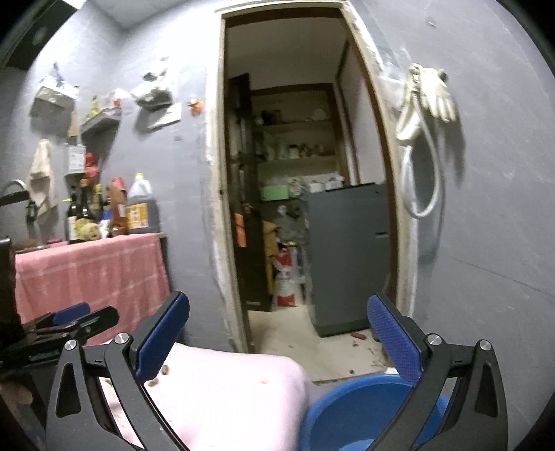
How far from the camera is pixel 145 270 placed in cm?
60.7

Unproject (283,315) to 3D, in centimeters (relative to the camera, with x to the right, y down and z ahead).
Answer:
(6.2, 63.7, 153.3)

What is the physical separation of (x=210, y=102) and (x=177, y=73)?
0.285m

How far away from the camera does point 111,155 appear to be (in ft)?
2.547

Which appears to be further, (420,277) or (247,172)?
(247,172)

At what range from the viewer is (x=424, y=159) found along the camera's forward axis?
63.1 centimetres

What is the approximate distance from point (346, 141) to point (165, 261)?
5.863 ft

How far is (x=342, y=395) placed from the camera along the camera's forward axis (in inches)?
12.39

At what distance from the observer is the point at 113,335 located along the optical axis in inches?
16.16

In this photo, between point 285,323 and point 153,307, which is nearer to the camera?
point 153,307

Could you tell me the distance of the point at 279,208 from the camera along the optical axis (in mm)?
1753

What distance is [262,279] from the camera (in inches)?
64.01

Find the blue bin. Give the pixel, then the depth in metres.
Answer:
(350,406), 0.316 metres

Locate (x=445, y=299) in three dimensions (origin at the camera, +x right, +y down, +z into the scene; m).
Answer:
(0.637, 0.258, 0.580)

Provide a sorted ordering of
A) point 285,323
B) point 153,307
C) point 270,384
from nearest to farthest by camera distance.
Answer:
point 270,384, point 153,307, point 285,323

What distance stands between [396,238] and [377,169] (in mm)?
705

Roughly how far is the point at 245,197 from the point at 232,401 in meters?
1.450

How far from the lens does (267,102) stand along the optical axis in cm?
194.4
